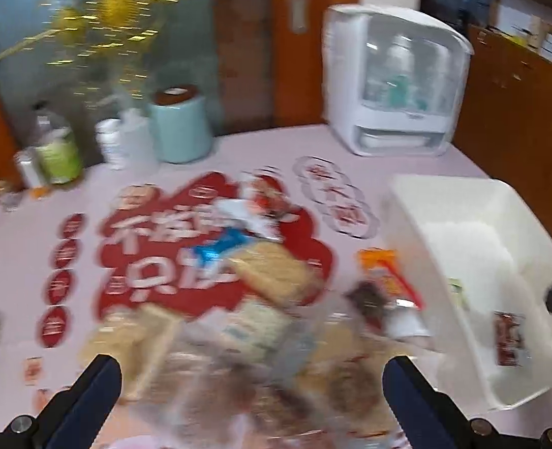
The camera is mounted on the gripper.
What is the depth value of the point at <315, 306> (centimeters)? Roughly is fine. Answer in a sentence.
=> Relative to the camera, the point at <315, 306> sits at a depth of 35 centimeters.
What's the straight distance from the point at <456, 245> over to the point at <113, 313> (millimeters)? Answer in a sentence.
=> Taking depth into account, the point at <456, 245> and the point at <113, 313> are 479 millimeters apart.
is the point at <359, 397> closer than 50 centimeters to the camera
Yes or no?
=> yes
